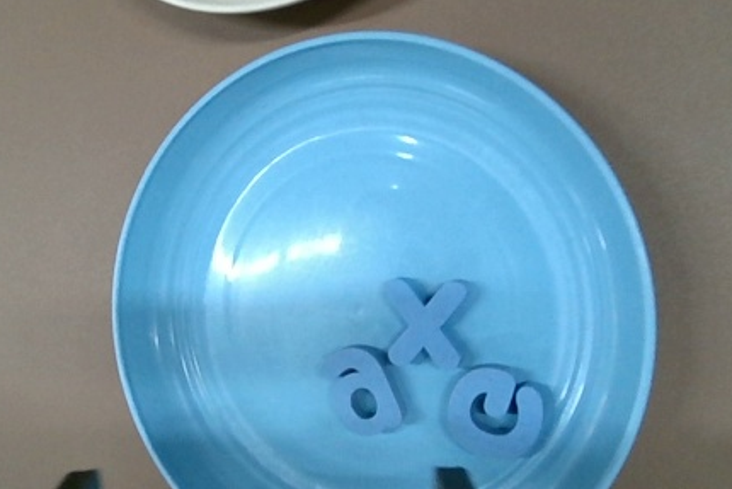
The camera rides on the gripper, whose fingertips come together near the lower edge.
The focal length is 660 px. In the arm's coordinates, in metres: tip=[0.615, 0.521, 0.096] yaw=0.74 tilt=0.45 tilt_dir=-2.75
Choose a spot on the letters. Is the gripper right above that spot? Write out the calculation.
Letters: pixel (426, 321)
Spot straight below the gripper: (379, 413)
Gap right in the image ≈ 0.018 m
Gap up in the image ≈ 0.035 m
Image right, in the arm's axes = (cos(yaw), sin(yaw)) = (cos(0.74), sin(0.74)) = (0.738, 0.674)
Image up, in the arm's axes = (-sin(yaw), cos(yaw)) = (-0.674, 0.738)
Move = gap right × image right + gap up × image up = 0.018 × (0.738, 0.674) + 0.035 × (-0.674, 0.738) = (-0.010, 0.038) m
Goal = tip + move = (0.615, 0.521) + (-0.010, 0.038) = (0.605, 0.559) m
Length of the move = √((-0.010)² + 0.038²) = 0.039 m
Lined up (within 0.02 m)? 0.039 ≥ 0.02, so no
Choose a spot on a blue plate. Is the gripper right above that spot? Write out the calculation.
Blue plate: pixel (191, 348)
Spot straight below the gripper: (379, 413)
Gap right in the image ≈ -0.083 m
Gap up in the image ≈ 0.020 m
Image right, in the arm's axes = (cos(yaw), sin(yaw)) = (cos(0.74), sin(0.74)) = (0.738, 0.674)
Image up, in the arm's axes = (-sin(yaw), cos(yaw)) = (-0.674, 0.738)
Move = gap right × image right + gap up × image up = -0.083 × (0.738, 0.674) + 0.020 × (-0.674, 0.738) = (-0.075, -0.041) m
Goal = tip + move = (0.615, 0.521) + (-0.075, -0.041) = (0.540, 0.480) m
Length of the move = √((-0.075)² + (-0.041)²) = 0.085 m
Lined up (within 0.02 m)? 0.085 ≥ 0.02, so no
